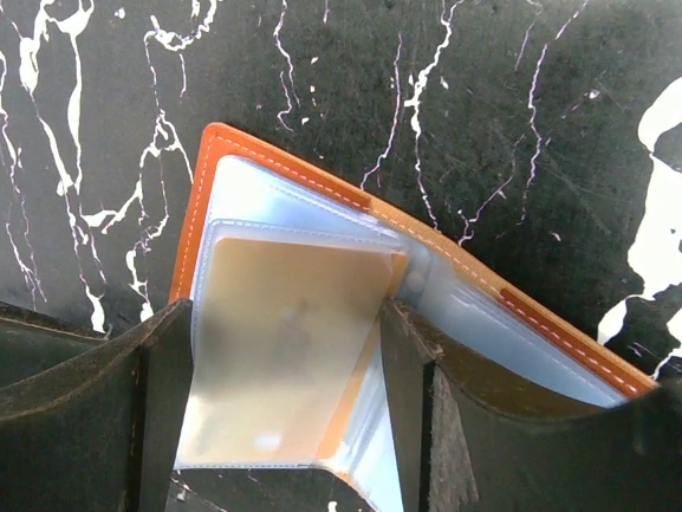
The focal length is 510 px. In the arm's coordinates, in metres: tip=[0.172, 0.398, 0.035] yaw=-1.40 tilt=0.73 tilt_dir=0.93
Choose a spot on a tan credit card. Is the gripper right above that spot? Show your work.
Tan credit card: at (288, 297)
Going straight down, the gripper lands at: (285, 309)
Gap right in the picture ~ 0.007 m
Gap up in the picture ~ 0.009 m
Picture right, in the arm's axes = (cos(yaw), sin(yaw)) = (cos(-1.40), sin(-1.40)) = (0.170, -0.985)
Picture up, in the arm's axes = (-sin(yaw), cos(yaw)) = (0.985, 0.170)
Move = gap right * picture right + gap up * picture up = 0.007 * (0.170, -0.985) + 0.009 * (0.985, 0.170) = (0.010, -0.005) m
Goal = tip + move = (0.172, 0.398) + (0.010, -0.005) = (0.182, 0.393) m
Distance to move = sqrt(0.010**2 + (-0.005)**2) = 0.011 m
Lined up (within 0.02 m)? 0.011 < 0.02, so yes
